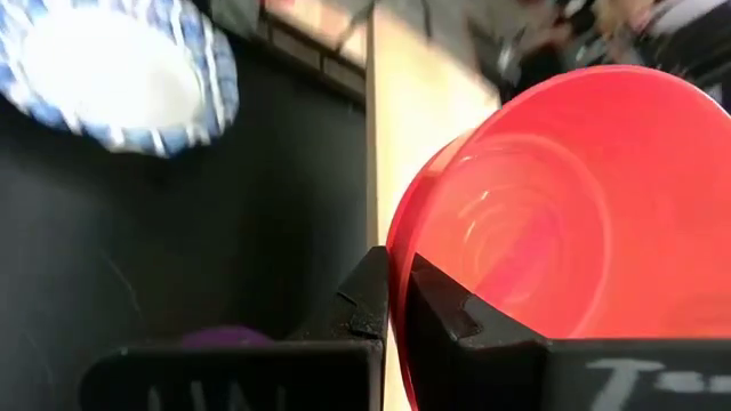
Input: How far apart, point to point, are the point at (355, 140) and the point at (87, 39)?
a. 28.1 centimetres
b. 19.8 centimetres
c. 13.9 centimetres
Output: a
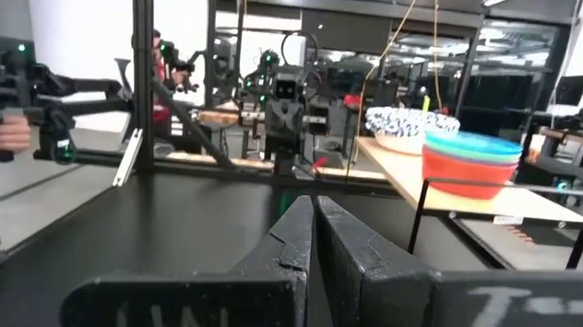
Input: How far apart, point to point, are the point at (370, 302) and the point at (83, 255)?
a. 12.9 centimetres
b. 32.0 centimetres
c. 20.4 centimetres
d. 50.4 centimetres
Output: d
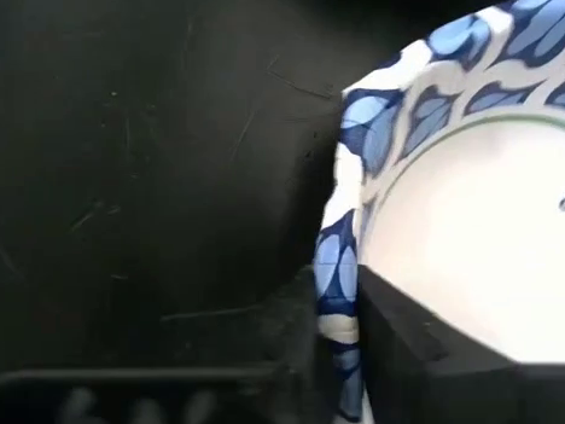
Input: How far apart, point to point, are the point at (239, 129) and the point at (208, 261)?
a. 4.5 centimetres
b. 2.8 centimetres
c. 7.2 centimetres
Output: a
